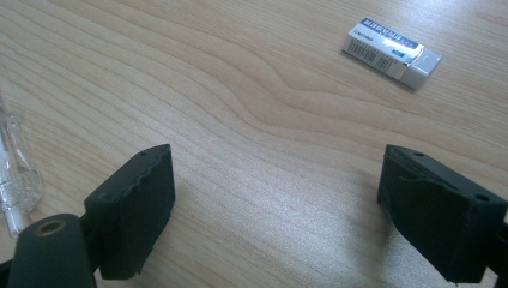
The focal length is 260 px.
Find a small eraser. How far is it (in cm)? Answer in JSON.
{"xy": [388, 51], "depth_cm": 12.5}
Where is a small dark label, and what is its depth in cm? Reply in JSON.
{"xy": [376, 27], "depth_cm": 13.2}
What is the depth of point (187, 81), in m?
0.13
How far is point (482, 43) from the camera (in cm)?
14.3
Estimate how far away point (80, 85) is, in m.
0.13
